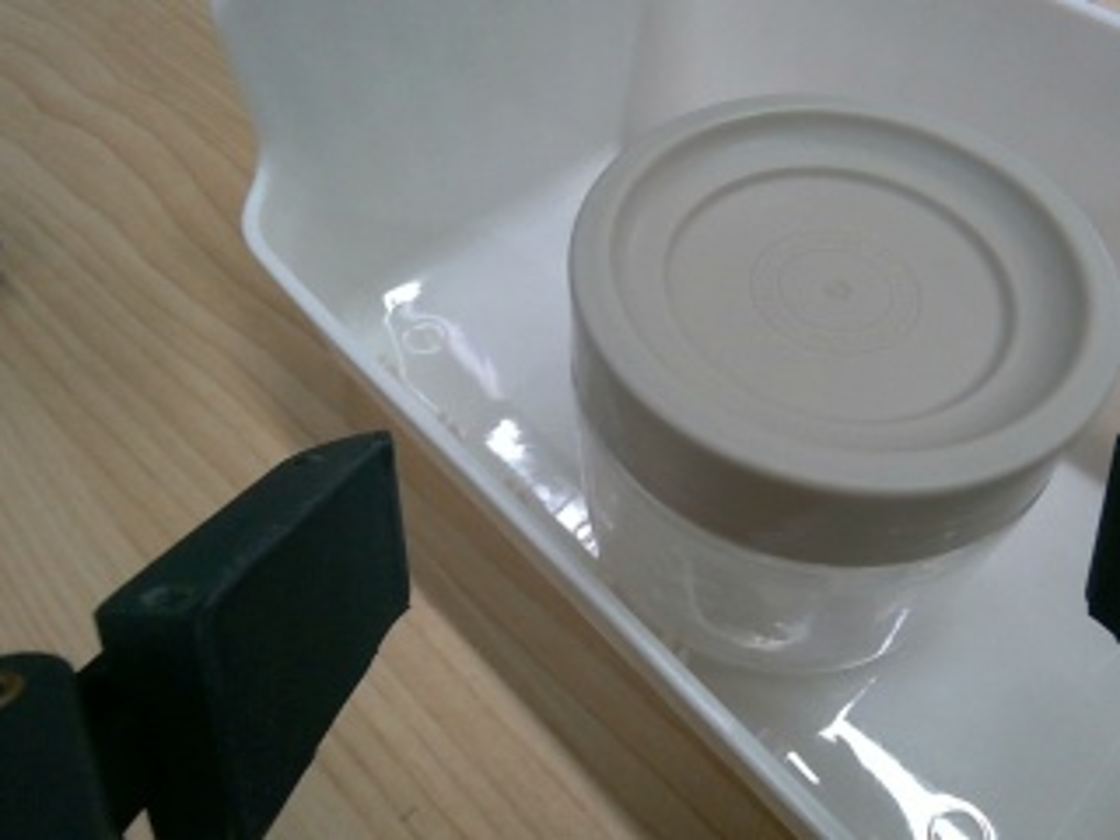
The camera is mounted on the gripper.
[INFO] the tray camera distance (inches): 8.0
[INFO] viewer distance to the round cream-white plastic lid (inches): 4.4
[INFO] the round cream-white plastic lid width (real) (inches): 2.8
[INFO] d(the round cream-white plastic lid at (x=845, y=295), the tray at (x=449, y=113)) (inches): 5.5
